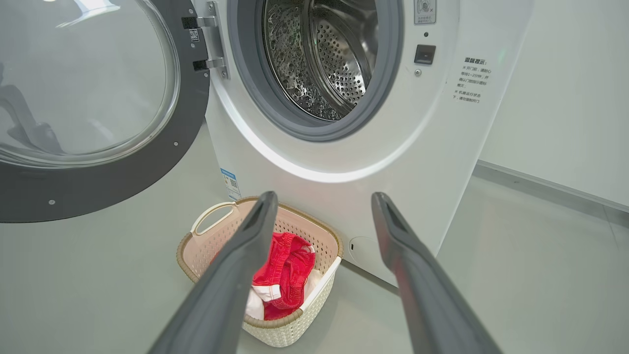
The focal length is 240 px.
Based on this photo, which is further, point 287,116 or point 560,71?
point 560,71

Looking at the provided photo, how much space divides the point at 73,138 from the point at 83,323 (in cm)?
36.4

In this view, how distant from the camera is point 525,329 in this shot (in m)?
0.443

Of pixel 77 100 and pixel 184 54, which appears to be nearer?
pixel 77 100

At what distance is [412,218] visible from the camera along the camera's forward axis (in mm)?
379

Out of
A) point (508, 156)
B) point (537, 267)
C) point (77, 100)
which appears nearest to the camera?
point (77, 100)

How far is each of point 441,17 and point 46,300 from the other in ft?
2.803

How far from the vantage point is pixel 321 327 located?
44.8cm

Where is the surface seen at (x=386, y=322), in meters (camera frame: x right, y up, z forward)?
(0.139, -0.278, 0.457)

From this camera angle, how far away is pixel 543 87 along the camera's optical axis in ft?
2.034

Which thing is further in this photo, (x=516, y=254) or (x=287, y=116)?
(x=516, y=254)

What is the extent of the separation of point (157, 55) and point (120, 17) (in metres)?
0.067

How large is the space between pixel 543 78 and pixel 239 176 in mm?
830

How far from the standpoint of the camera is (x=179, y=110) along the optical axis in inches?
17.55

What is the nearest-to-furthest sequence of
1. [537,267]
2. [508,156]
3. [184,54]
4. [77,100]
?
[77,100] → [184,54] → [537,267] → [508,156]

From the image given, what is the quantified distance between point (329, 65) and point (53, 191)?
0.679m

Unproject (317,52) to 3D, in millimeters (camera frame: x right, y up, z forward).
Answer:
(12, 363, 718)

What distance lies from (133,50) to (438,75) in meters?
0.433

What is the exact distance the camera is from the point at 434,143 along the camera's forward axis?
0.303 m

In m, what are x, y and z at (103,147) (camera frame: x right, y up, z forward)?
(-0.340, 0.045, 0.385)

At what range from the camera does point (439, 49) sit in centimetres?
26.6

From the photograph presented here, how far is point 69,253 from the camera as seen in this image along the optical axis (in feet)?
1.931

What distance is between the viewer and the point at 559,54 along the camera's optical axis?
0.566m
